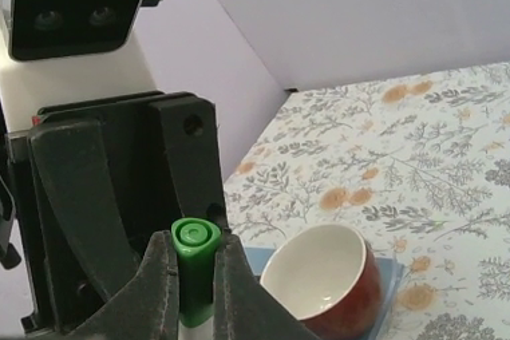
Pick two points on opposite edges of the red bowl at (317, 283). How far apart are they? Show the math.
True size ≈ 11.0 cm
Edges: (290, 240), (375, 321)
Size in the image = √((375 - 290)² + (321 - 240)²) = 117 px
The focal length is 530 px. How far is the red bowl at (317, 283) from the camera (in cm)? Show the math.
Distance = focal length · true size / size in the image = 530 · 11.0 / 117 = 49.8 cm
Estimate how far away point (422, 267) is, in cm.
50.6
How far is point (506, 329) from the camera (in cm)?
41.4
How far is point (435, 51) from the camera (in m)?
0.726
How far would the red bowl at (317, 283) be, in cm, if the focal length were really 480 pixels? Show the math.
Distance = focal length · true size / size in the image = 480 · 11.0 / 117 = 45.1 cm
